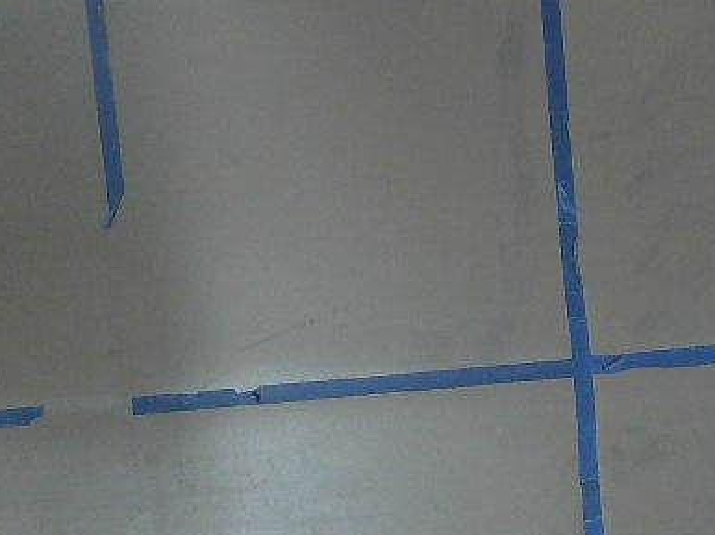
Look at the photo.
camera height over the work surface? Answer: 467 millimetres
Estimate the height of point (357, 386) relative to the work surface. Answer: 0 millimetres
